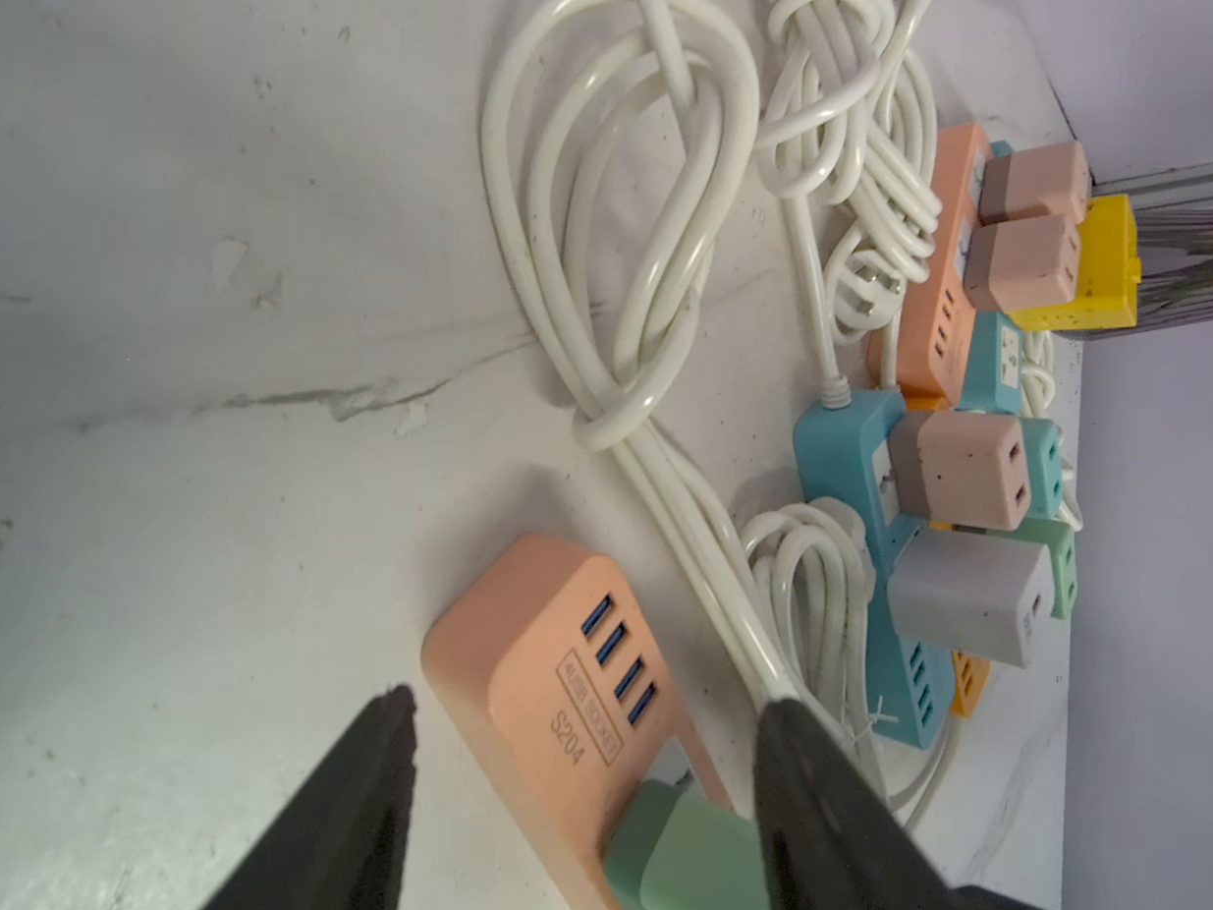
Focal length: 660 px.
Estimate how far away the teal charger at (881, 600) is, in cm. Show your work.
Real size ≈ 15.8 cm
Endpoints: (845, 407), (909, 744)
Apparent size = sqrt((909 - 845)^2 + (744 - 407)^2) = 343 px
Depth = focal length * real size / apparent size = 660 * 15.8 / 343 = 30.4 cm
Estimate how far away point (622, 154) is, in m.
0.226
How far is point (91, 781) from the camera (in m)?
0.127
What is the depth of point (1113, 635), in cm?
62.4
